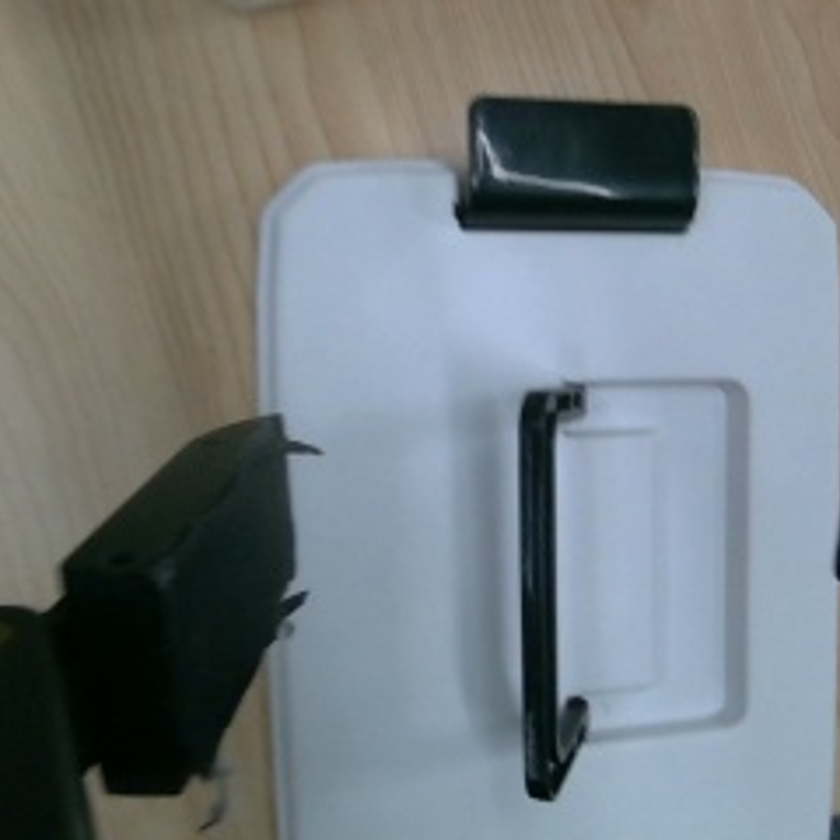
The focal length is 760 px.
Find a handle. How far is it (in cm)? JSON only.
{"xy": [544, 593], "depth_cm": 19.6}
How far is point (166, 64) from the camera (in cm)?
22.3
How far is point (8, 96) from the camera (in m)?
0.217
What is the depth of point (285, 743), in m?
0.216
